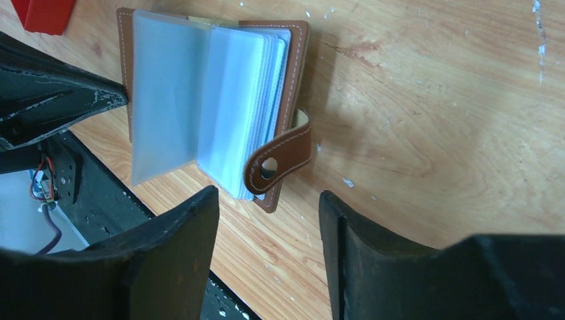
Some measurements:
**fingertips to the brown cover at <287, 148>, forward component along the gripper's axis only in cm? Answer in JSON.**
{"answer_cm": 1.2}

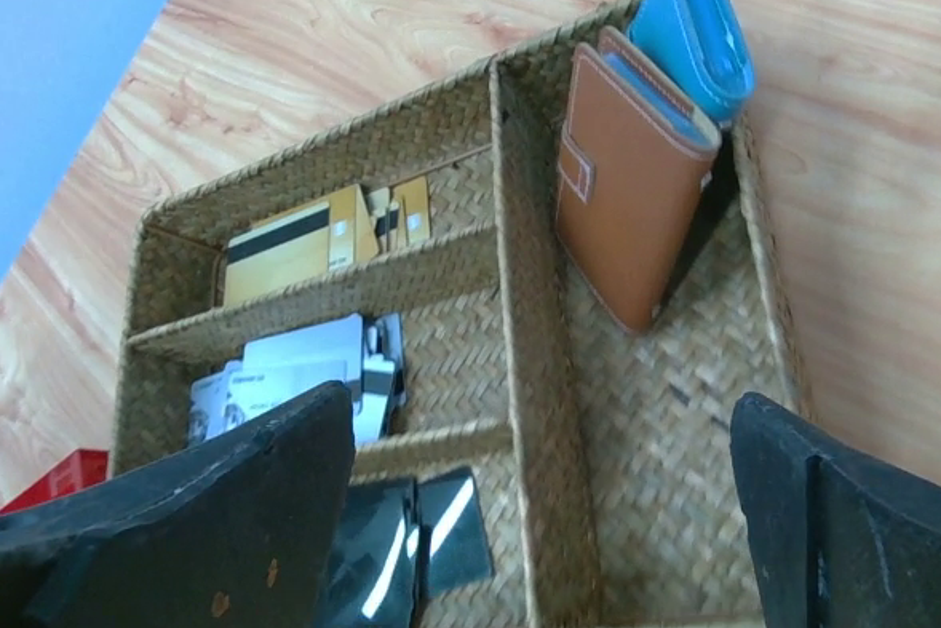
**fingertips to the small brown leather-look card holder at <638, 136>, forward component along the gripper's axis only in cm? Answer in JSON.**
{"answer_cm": 12.5}

